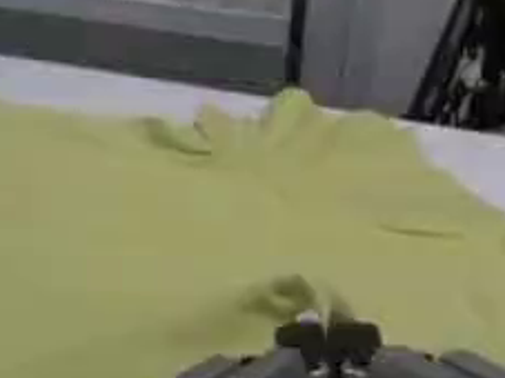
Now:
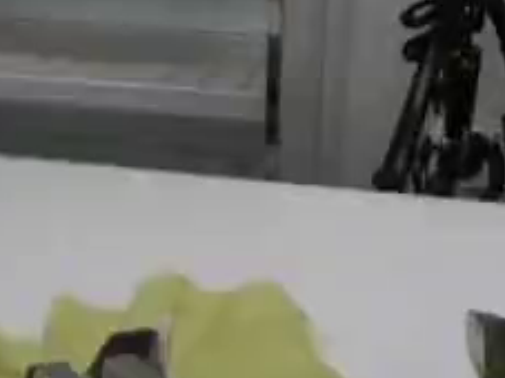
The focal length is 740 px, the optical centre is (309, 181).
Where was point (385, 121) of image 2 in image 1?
[415, 62]
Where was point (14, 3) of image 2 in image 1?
out of view
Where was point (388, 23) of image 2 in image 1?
out of view
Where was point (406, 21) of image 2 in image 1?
out of view
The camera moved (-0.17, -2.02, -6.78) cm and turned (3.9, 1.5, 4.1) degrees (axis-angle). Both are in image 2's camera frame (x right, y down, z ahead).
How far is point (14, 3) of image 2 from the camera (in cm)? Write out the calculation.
In image 1: out of view, so can't triangulate
Estimated depth: about 142.7 cm
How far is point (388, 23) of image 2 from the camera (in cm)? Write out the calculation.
In image 1: out of view, so can't triangulate
Estimated depth: about 146.8 cm
